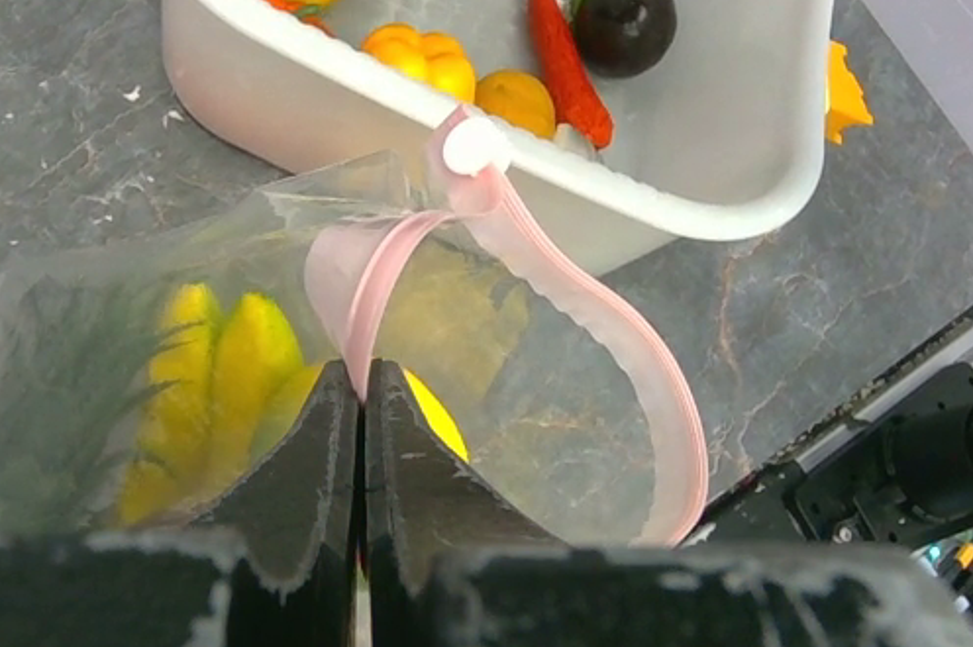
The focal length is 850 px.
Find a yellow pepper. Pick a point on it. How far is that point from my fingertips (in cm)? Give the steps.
Where the fingertips would meet: at (363, 381), depth ~ 14.9 cm
Yellow pepper: at (426, 55), depth ~ 43.3 cm
Ahead = object depth - fingertip depth = 43.3 - 14.9 = 28.4 cm
Right of the fingertips ~ 2.8 cm
Down from the fingertips ~ -13.1 cm
Straight-line distance = sqrt(ahead**2 + right**2 + down**2) = sqrt(28.4**2 + 2.8**2 + (-13.1)**2) = 31.4 cm
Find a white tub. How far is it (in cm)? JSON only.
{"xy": [716, 153], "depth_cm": 48.6}
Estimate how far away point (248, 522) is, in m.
0.081
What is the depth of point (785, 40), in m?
0.473
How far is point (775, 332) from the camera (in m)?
0.545
